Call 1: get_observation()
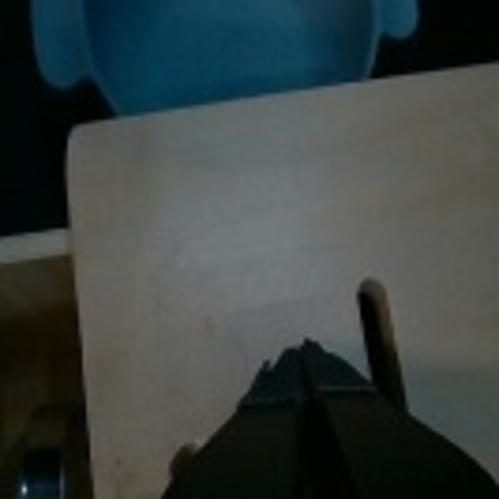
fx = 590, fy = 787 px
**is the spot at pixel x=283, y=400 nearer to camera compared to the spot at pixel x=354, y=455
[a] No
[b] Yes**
a

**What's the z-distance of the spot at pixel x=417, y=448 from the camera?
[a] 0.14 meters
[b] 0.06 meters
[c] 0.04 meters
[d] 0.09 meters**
d

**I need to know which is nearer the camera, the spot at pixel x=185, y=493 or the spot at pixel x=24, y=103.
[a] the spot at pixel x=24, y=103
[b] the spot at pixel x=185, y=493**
b

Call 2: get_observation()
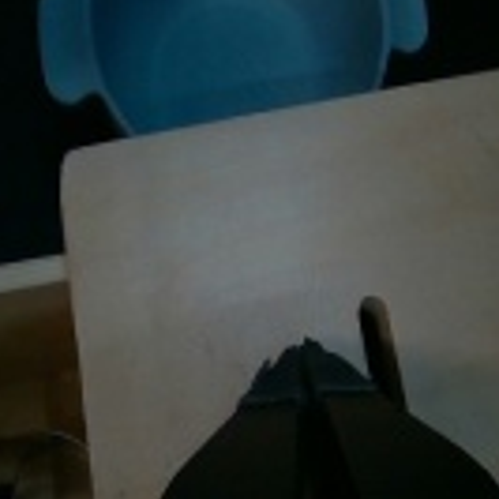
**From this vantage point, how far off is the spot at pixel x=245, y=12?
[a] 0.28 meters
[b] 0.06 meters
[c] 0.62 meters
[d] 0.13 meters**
a

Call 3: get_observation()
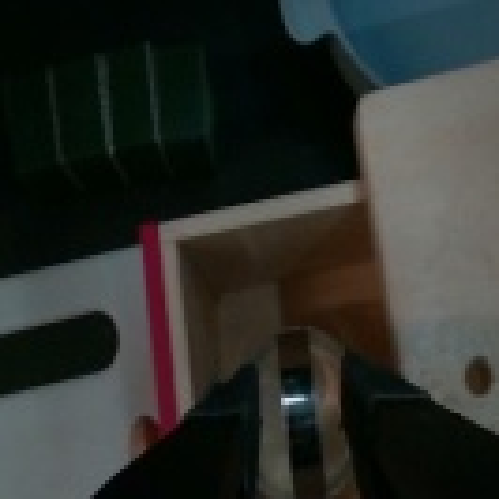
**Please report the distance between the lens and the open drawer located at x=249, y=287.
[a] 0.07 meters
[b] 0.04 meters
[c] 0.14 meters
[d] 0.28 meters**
d

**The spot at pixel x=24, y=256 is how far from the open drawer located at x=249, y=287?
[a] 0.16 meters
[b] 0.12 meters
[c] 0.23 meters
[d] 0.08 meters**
b

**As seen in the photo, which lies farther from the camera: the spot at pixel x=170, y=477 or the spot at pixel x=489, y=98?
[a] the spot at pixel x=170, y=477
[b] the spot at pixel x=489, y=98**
b

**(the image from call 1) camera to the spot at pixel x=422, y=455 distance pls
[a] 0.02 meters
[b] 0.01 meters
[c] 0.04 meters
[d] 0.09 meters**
d

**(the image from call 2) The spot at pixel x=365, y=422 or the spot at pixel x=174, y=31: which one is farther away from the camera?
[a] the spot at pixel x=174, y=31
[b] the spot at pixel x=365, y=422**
a

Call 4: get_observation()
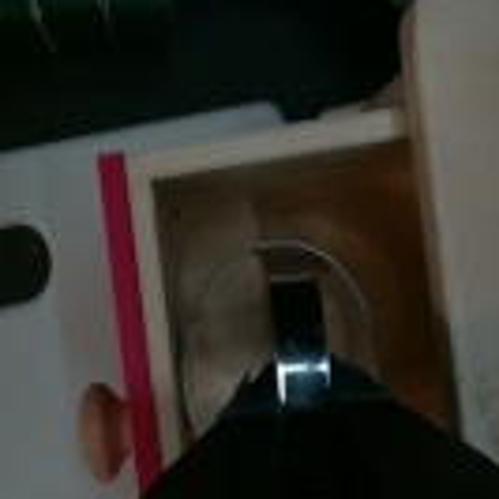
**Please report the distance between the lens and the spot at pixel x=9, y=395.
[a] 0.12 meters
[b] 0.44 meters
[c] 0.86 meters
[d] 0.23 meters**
d

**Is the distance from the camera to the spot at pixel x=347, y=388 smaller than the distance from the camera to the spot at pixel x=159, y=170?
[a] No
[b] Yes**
b

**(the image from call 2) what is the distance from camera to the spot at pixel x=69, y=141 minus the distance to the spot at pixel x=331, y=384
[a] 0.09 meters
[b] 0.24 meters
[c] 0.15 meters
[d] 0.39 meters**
c

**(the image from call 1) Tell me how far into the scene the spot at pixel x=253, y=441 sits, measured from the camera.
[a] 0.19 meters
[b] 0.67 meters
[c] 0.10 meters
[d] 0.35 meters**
c

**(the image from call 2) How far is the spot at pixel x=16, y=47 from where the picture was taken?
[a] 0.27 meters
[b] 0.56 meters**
a

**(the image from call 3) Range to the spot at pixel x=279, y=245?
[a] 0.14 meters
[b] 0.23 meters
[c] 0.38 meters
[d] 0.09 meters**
b

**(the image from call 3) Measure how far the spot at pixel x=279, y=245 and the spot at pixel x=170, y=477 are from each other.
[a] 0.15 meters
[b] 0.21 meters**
a

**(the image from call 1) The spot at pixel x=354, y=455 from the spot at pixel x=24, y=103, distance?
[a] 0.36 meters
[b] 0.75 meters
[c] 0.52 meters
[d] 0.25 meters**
d

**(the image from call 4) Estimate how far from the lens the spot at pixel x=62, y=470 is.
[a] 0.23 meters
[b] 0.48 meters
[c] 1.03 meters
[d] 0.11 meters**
a

